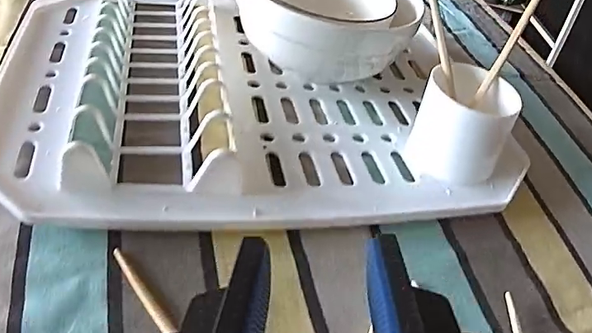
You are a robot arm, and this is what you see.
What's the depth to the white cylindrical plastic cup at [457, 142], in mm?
It's 326 mm away.
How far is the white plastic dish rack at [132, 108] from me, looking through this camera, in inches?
I'd say 13.4 in.
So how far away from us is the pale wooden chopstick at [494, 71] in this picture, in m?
The depth is 0.355 m.
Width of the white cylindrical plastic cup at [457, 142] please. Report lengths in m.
Something like 0.064 m.
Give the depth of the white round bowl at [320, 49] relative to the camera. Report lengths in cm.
It's roughly 35.9 cm from the lens.
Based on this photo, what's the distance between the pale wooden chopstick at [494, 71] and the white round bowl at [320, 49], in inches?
They're about 5.1 in apart.
